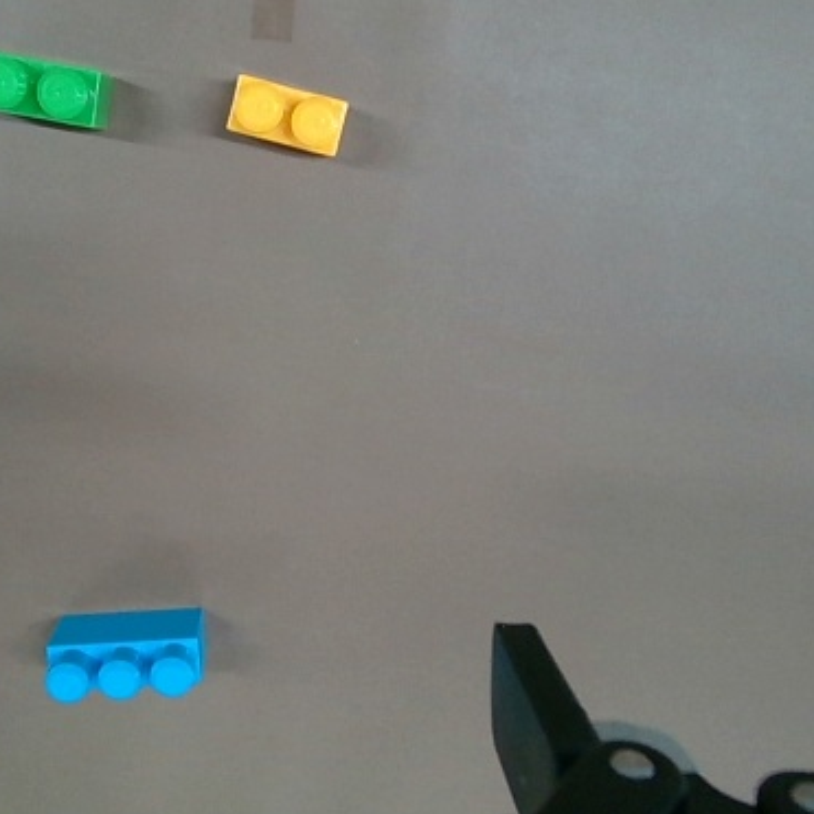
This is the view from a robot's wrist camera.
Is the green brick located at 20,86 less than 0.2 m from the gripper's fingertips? no
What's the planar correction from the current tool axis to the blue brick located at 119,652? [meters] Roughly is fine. left by 0.10 / down by 0.17
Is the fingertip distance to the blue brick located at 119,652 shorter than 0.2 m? no
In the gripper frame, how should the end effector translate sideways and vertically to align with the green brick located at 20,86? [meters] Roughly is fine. left by 0.13 / up by 0.16
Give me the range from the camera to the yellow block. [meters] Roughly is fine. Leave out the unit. 0.45
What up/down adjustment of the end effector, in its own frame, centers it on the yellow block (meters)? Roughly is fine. up by 0.15
